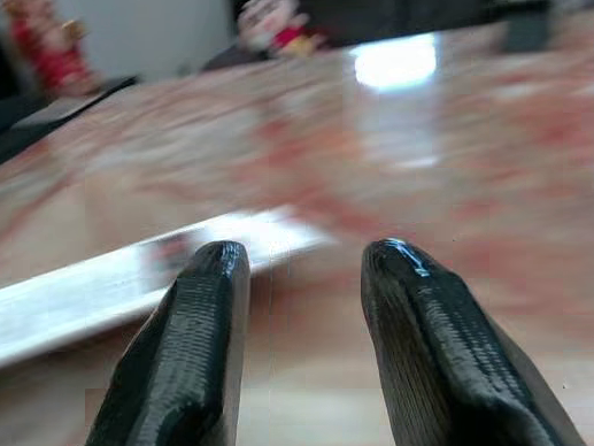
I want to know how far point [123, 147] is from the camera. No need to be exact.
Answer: It's about 56cm away.
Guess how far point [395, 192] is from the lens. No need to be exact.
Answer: Approximately 34cm.
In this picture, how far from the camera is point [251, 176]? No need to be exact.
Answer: Roughly 41cm from the viewpoint.
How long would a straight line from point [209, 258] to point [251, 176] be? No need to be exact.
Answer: About 33cm apart.
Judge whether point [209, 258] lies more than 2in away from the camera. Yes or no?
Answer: Yes.
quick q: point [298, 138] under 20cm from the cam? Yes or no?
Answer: No.
